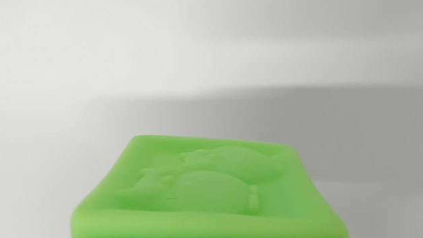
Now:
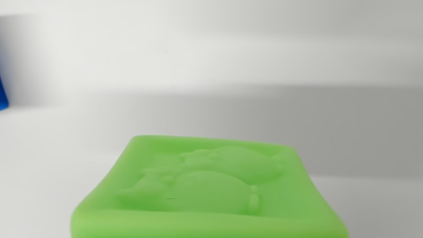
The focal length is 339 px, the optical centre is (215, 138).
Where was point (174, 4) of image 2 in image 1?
out of view
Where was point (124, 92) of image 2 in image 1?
out of view
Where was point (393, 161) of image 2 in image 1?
[227, 119]
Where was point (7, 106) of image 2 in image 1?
out of view
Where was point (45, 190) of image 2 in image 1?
out of view
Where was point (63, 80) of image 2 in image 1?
out of view
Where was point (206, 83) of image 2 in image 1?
[5, 39]
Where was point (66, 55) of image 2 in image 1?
out of view
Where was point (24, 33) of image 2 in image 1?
out of view
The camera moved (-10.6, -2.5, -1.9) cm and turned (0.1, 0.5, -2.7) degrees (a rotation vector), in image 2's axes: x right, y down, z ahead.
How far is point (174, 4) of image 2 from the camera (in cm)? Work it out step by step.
Match in image 1: out of view, so can't triangulate
Depth: about 18.9 cm
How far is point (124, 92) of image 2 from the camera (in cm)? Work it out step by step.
Match in image 1: out of view, so can't triangulate
Depth: about 20.3 cm
